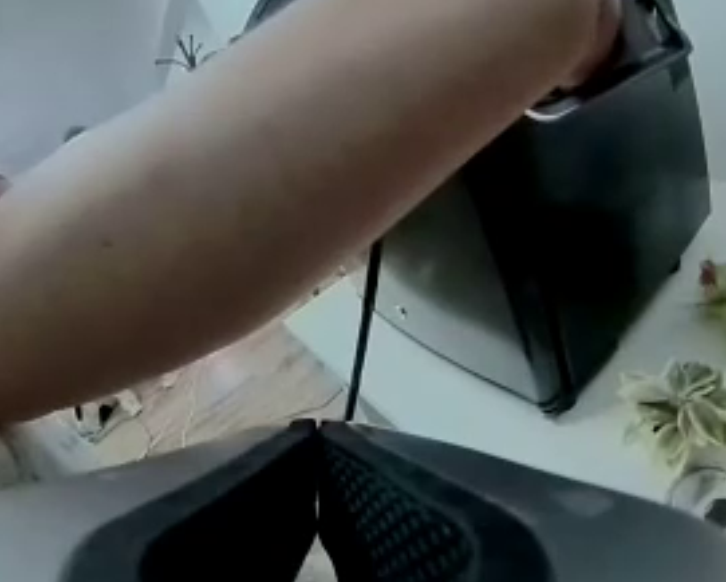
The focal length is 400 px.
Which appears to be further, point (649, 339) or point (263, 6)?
point (649, 339)

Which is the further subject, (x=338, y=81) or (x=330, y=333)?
(x=330, y=333)

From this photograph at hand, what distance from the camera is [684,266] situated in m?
0.447

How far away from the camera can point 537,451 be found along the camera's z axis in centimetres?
37.5

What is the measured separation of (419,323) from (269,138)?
44.5 cm

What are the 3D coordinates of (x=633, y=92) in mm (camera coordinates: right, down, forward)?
(261, -178, 321)

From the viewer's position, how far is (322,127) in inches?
3.61

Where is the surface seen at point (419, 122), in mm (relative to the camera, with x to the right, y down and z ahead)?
(15, -43, 99)

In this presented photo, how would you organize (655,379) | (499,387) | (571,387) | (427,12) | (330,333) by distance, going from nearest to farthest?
1. (427,12)
2. (655,379)
3. (571,387)
4. (499,387)
5. (330,333)

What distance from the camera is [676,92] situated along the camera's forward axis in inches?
14.24

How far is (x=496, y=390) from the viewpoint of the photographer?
0.454m

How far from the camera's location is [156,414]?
2.201 m

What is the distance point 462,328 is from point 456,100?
0.346 m

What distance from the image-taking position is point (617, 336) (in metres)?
0.408

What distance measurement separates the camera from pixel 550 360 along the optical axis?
35.2 cm

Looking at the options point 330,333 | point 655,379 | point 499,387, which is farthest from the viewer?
point 330,333

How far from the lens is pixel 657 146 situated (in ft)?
1.185

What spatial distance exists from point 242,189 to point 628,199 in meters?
0.393

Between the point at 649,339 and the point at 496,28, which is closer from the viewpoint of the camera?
the point at 496,28

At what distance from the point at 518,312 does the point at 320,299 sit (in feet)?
1.798

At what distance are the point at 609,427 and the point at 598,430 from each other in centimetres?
1.0

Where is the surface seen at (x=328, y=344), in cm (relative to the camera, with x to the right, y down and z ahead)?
(-5.8, 9.1, 68.3)

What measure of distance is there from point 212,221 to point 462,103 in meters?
0.072
